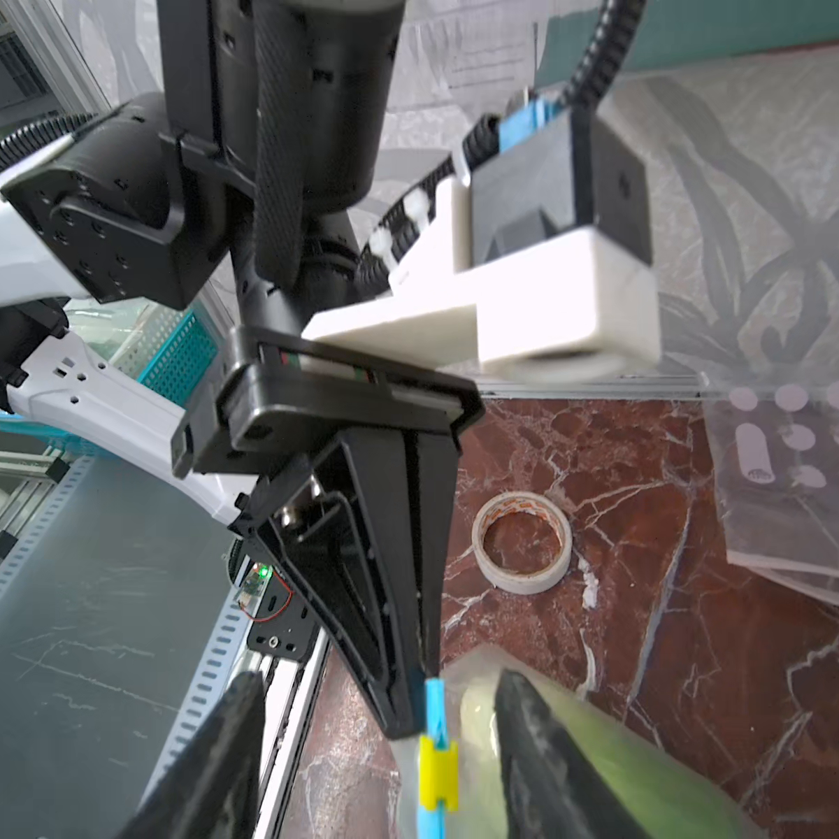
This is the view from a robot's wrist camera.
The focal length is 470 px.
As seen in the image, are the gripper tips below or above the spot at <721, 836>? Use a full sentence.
The gripper tips appear above the spot at <721, 836> in the image.
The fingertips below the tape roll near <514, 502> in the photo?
Yes.
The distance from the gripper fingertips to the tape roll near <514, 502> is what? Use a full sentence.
Measured at the fingertips, my distance to the tape roll near <514, 502> is 0.423 metres.
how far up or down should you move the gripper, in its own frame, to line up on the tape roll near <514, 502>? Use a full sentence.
The TCP, moving up or down in the gripper's frame to center on the tape roll near <514, 502>, needs to go 0.201 metres down.
